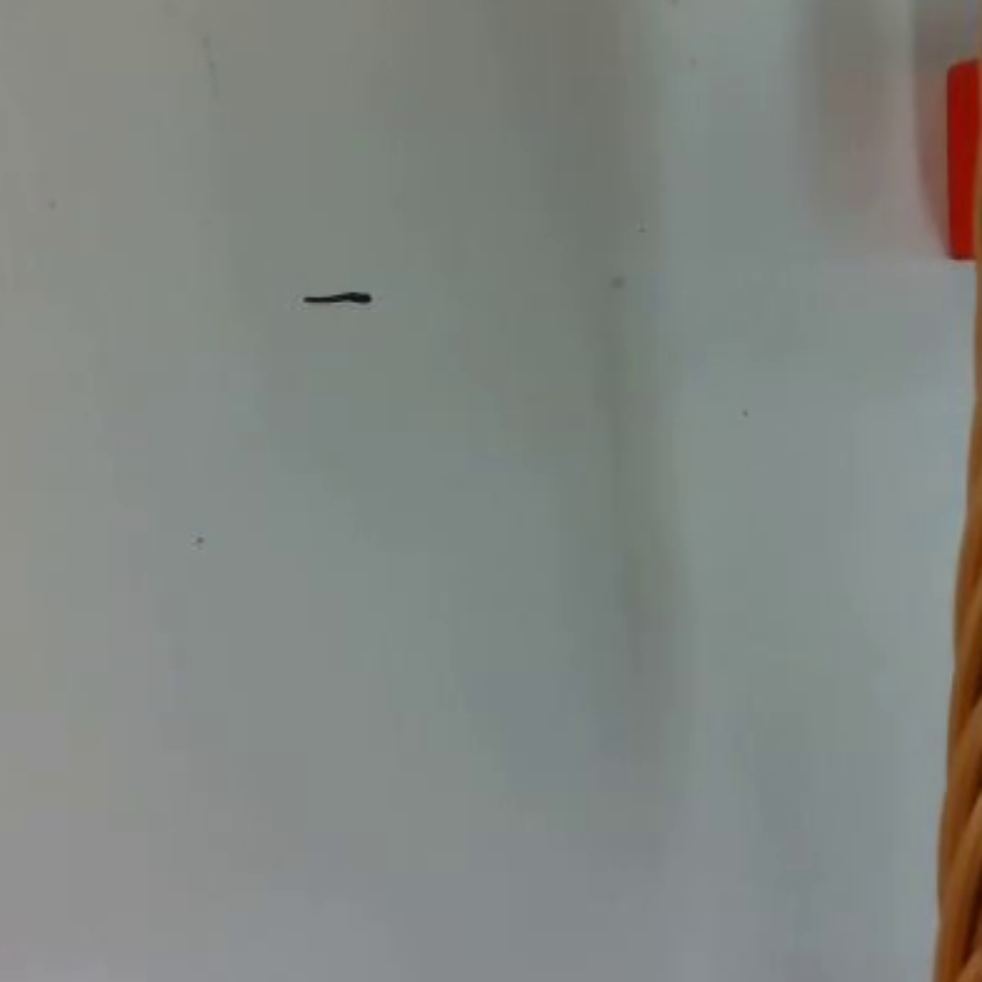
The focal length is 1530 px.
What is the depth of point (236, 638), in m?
0.308
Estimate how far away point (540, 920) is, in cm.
34.9
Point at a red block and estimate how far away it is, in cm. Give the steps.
Pixel: (963, 76)
Edge pixels: (964, 63), (964, 258)
Size in the image = 258 - 63 = 195 px
Physical size ≈ 4.9 cm
Distance = focal length * physical size / size in the image = 1530 * 4.9 / 195 = 38.4 cm
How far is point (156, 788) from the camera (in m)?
0.302
